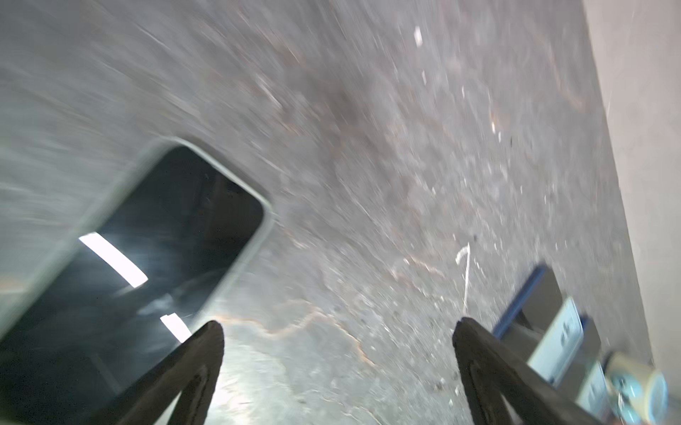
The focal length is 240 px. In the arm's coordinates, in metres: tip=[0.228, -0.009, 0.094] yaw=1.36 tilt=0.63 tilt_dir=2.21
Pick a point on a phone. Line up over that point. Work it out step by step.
Phone: pixel (178, 227)
Where the gripper would land: (286, 277)
Error right in the image ≈ -0.063 m
Error up in the image ≈ 0.037 m
Image right, in the arm's axes = (cos(yaw), sin(yaw)) = (cos(1.36), sin(1.36)) = (0.209, 0.978)
Image up, in the arm's axes = (-sin(yaw), cos(yaw)) = (-0.978, 0.209)
Move = error right · image right + error up · image up = -0.063 · (0.209, 0.978) + 0.037 · (-0.978, 0.209) = (-0.049, -0.054) m
New position = tip + move = (0.228, -0.009) + (-0.049, -0.054) = (0.179, -0.063) m
Length of the move = √((-0.049)² + (-0.054)²) = 0.073 m
Lined up to begin with (within 0.02 m)? 0.073 ≥ 0.02, so no
